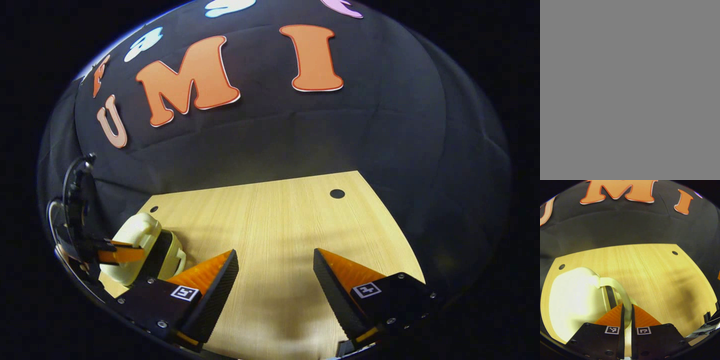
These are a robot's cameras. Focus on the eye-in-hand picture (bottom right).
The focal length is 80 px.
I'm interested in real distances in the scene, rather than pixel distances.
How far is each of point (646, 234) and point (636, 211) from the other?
0.207 meters

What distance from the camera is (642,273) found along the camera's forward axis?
1.065ft

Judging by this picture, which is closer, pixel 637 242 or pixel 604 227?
pixel 604 227

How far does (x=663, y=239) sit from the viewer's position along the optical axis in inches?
21.65

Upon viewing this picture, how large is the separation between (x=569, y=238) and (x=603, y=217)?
0.838ft

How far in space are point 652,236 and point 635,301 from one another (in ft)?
1.628

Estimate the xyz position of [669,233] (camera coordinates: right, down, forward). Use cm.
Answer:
(30.7, -32.3, 50.5)

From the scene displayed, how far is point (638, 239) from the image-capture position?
0.511 meters

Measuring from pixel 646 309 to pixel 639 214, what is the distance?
1.680ft

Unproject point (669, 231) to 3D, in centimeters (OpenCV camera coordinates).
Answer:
(30.6, -33.5, 49.2)

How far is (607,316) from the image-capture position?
0.090m

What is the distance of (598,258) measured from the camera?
0.422m

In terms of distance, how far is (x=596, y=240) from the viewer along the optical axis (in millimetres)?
437

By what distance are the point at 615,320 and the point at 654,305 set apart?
0.589 ft

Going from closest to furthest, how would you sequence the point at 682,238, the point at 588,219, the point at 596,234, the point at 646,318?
the point at 646,318 < the point at 588,219 < the point at 596,234 < the point at 682,238

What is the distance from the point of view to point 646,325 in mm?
69

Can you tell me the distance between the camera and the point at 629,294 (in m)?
0.260

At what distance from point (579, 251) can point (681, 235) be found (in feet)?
2.736

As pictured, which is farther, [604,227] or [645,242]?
[645,242]

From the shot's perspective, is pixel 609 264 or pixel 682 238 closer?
pixel 609 264

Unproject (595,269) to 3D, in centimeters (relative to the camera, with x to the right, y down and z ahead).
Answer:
(-16.9, -0.1, 35.8)

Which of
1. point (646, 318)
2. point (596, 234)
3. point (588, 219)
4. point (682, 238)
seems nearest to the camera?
point (646, 318)

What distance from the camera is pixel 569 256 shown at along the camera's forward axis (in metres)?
0.457
